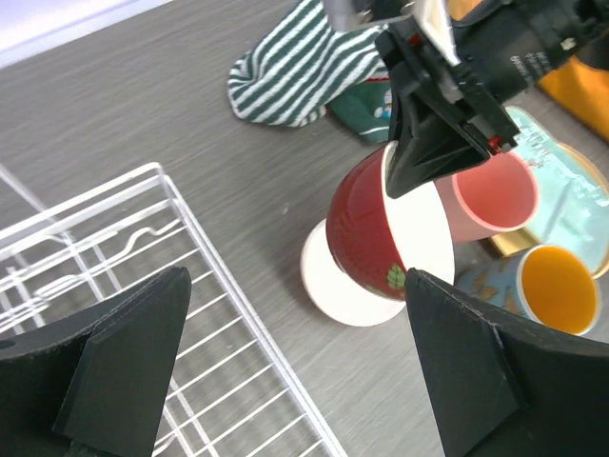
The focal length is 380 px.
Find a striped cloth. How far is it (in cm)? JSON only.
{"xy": [284, 81], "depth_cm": 43.4}
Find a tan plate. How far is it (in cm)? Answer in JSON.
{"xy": [508, 243], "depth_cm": 45.1}
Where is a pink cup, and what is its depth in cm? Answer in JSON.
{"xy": [489, 199], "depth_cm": 38.9}
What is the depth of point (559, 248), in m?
0.348
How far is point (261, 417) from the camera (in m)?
0.368
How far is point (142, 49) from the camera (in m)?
0.467
